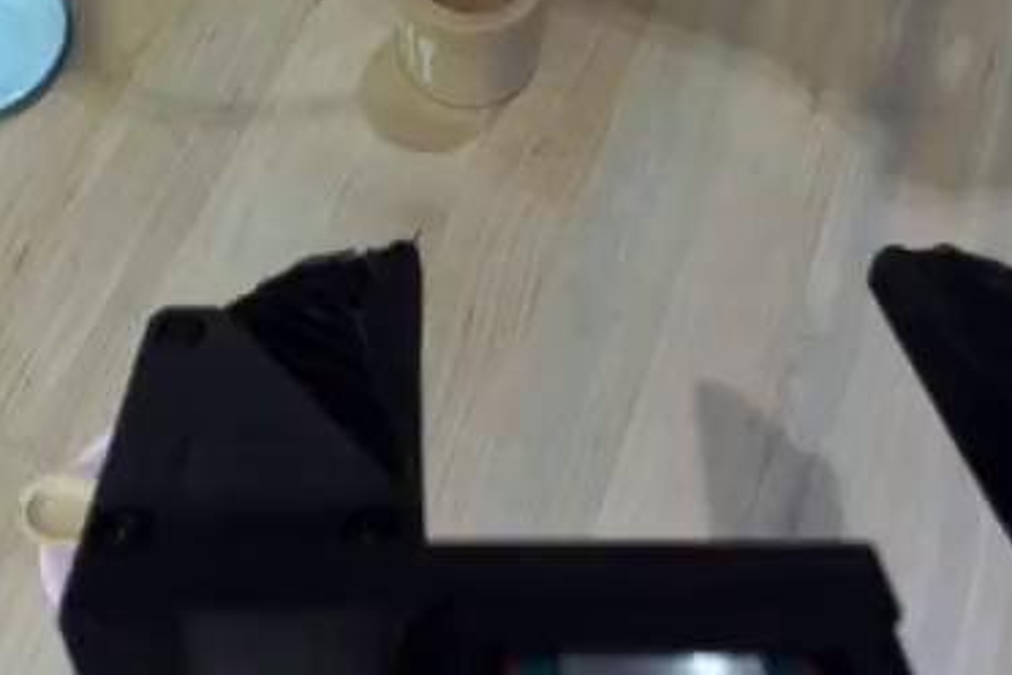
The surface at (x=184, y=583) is 27 cm above the table.
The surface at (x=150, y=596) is 27 cm above the table.
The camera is 36 cm above the table.
